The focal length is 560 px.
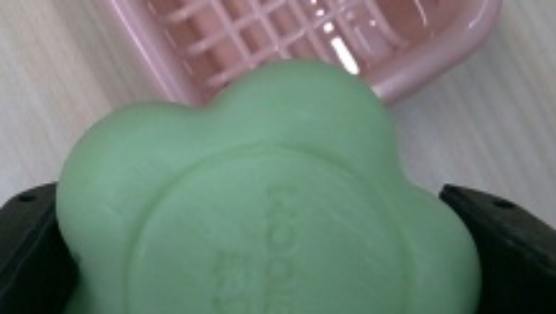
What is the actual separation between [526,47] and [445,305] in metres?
0.12

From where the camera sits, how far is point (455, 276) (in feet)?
0.26

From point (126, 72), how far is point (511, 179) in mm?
115

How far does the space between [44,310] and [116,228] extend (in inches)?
0.63

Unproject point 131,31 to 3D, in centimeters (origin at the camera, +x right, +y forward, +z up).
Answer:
(-3.3, 12.0, 2.8)

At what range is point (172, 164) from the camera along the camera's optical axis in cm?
6.9

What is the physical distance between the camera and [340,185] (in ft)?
0.23

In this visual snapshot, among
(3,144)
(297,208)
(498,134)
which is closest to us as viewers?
(297,208)

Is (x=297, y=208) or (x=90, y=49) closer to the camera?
(x=297, y=208)

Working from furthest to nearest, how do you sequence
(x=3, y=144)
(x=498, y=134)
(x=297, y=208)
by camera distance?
(x=498, y=134)
(x=3, y=144)
(x=297, y=208)

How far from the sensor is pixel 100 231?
6.9cm

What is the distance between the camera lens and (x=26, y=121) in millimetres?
149

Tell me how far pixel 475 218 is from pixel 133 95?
10.0 centimetres

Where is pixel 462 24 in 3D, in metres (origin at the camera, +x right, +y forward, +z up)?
(0.041, 0.133, 0.030)

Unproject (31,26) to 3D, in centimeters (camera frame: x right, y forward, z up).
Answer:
(-7.0, 15.1, 3.7)

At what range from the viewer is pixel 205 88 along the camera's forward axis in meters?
0.14

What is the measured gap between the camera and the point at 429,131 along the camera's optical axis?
0.548ft

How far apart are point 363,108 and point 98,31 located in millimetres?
104

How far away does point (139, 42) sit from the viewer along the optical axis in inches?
4.75

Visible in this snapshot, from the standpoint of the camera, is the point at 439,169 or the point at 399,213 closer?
the point at 399,213

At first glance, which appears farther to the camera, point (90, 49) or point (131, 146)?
point (90, 49)

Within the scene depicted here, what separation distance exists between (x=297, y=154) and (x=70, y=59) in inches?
4.23

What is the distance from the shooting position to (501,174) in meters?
0.17
